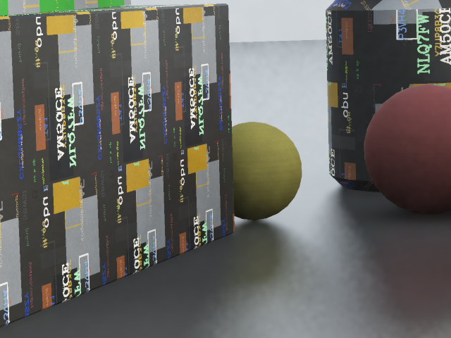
(1) Which object lies further away from the lens, the surface at x=393, y=183 or the surface at x=242, y=117?
Solution: The surface at x=242, y=117.
(2) For my depth test, please say which of the surface at x=350, y=13 and the surface at x=151, y=171 is the farther object.
Solution: The surface at x=350, y=13.
(3) How far is the ball near x=263, y=170 from me, looking through this camera (cm)?
Solution: Around 74.5 cm.
(4) What depth would a depth sensor at the camera report for the surface at x=59, y=58 (cm)?
Solution: Around 57.3 cm.
(5) i need the depth for the surface at x=112, y=136
Measure in cm.
Solution: Around 61.3 cm.
(6) If you measured straight from the ball near x=263, y=170 to the surface at x=393, y=183 with a ruler, what would you get (cm)?
Solution: Around 5.6 cm.
